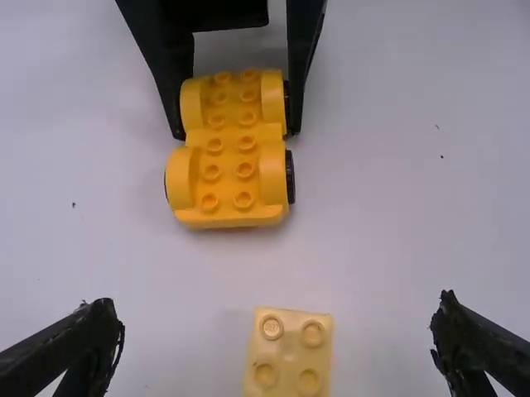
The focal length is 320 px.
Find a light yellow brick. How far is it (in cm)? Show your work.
Pixel: (290, 351)
Opposite edges: (247, 351), (331, 357)
Apparent size = √((331 − 247)² + (357 − 351)²) = 84 px
Real size ≈ 3.3 cm
Distance from the camera = focal length × real size ÷ apparent size = 320 × 3.3 ÷ 84 = 12.6 cm
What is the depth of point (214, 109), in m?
0.176
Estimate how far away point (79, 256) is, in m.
0.166
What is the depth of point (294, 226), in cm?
16.7
